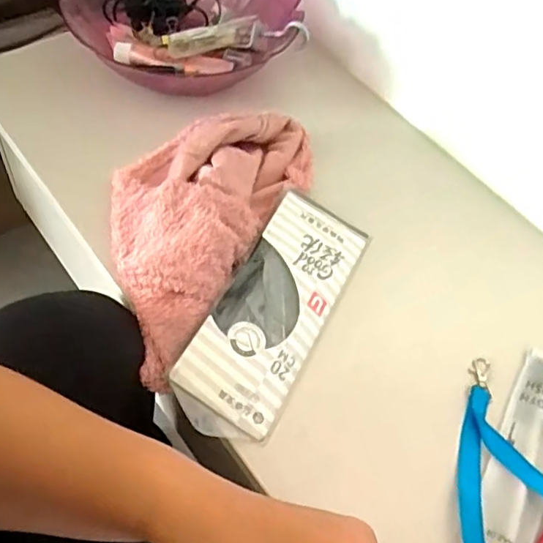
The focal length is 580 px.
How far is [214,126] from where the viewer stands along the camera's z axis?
0.569 meters

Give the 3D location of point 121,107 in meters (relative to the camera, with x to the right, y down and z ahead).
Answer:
(-0.210, -0.229, 0.808)

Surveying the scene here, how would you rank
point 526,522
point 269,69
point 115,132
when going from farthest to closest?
point 115,132 > point 269,69 > point 526,522

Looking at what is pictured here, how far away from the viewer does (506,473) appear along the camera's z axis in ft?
1.376

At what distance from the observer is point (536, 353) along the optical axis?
0.482 m

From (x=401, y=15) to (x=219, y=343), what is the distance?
1277 mm

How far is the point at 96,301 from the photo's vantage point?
18.08 inches

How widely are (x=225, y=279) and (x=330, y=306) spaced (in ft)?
0.294

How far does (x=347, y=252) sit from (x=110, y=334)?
0.705ft

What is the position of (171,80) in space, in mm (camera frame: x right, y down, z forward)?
(-109, -206, 631)

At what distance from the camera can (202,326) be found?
0.434 meters

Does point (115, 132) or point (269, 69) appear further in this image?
point (115, 132)

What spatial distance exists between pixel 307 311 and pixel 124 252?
6.31 inches

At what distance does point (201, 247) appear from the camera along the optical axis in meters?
0.463

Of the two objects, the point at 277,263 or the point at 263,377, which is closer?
the point at 263,377

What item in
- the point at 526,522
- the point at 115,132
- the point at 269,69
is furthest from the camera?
the point at 115,132

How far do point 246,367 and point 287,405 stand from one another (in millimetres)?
41

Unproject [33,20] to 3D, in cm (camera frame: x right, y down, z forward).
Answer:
(-44.6, -47.0, 107.5)

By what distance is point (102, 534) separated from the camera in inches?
11.34

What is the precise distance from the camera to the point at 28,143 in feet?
2.799

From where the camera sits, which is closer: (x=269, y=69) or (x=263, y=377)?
(x=263, y=377)

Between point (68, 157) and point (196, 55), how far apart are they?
29.9 centimetres

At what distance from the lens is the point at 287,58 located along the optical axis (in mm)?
641
